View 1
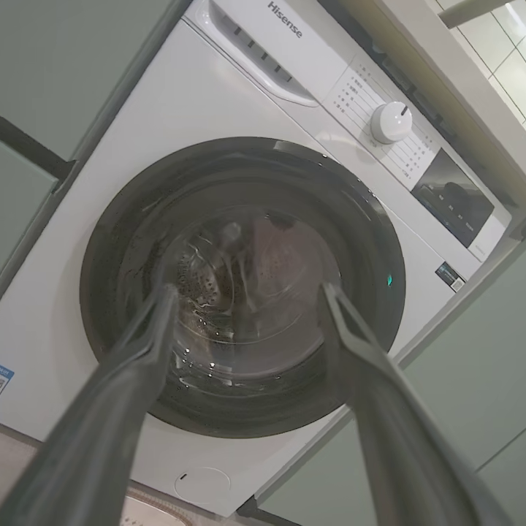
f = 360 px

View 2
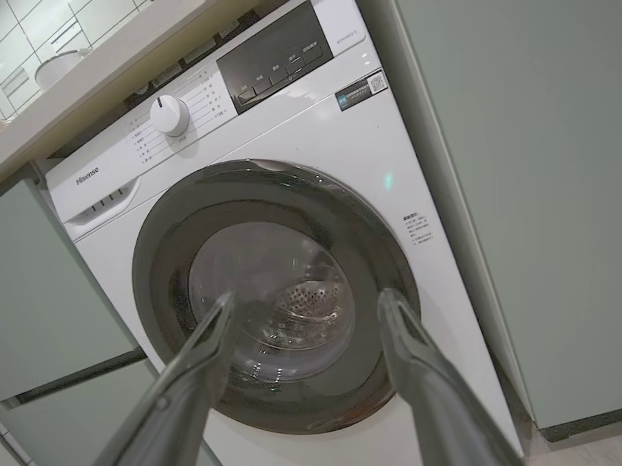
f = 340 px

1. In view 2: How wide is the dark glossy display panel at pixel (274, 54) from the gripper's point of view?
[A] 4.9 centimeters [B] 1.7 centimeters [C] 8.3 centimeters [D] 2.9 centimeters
[C]
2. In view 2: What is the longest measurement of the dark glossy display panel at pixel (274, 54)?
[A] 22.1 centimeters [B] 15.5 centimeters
[B]
